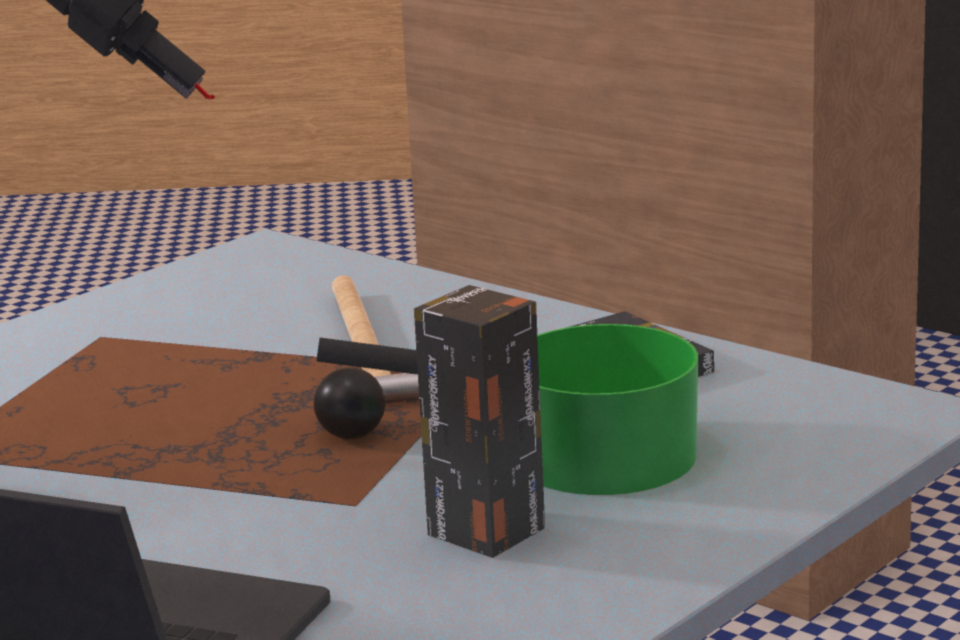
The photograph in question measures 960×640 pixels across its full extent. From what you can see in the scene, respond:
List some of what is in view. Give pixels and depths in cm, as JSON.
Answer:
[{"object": "ball", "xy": [349, 402], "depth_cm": 190.1}, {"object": "pot", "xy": [594, 424], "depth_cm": 177.7}]

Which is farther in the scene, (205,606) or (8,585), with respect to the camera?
(205,606)

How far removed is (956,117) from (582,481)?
2.515m

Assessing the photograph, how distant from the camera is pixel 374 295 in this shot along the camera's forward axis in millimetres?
2313

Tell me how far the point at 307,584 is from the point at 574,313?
0.666m

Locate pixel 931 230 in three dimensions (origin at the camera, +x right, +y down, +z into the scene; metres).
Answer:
(0.913, -0.181, 4.220)

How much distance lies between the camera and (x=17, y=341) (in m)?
2.228

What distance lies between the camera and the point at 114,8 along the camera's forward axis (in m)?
1.672

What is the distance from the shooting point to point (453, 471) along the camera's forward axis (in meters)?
1.699

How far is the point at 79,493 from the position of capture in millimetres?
1856

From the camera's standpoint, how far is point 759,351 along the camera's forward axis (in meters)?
2.101

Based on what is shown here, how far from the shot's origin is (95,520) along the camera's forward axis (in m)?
1.341

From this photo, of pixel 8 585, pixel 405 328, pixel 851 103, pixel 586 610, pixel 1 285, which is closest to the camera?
pixel 8 585

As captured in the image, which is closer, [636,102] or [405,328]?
[405,328]

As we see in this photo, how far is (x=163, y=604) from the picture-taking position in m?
1.625

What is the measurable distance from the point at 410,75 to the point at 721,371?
1445 millimetres

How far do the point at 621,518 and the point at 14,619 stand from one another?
54.6 centimetres

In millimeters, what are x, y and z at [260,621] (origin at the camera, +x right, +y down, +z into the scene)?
(-167, 230, 1592)
